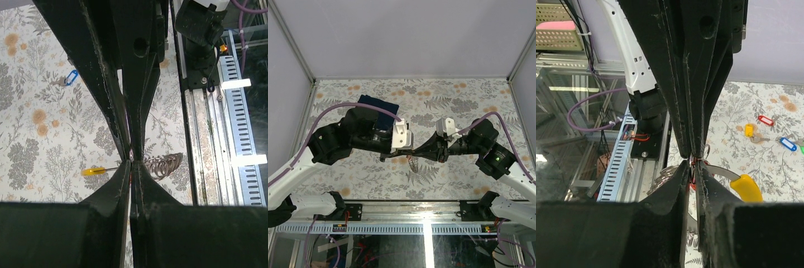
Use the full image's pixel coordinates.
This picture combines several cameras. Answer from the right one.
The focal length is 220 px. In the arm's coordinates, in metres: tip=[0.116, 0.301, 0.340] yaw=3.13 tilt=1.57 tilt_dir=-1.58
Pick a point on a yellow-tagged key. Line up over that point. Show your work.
Yellow-tagged key: at (747, 187)
Where the gripper would land: (693, 163)
Offset right in the picture ~ 0.043 m
Offset up in the picture ~ -0.003 m
Picture right, in the arm's axes = (cos(yaw), sin(yaw)) = (cos(3.13), sin(3.13)) = (-1.000, 0.012)
Picture up, in the arm's axes = (-sin(yaw), cos(yaw)) = (-0.012, -1.000)
Move = offset right * picture right + offset up * picture up = 0.043 * (-1.000, 0.012) + (-0.003) * (-0.012, -1.000) = (-0.043, 0.004) m
Goal = tip + move = (0.116, 0.301) + (-0.043, 0.004) = (0.073, 0.305) m
Distance to move = sqrt((-0.043)**2 + 0.004**2) = 0.043 m
Lined up before the move (within 0.02 m)? 0.043 >= 0.02, so no
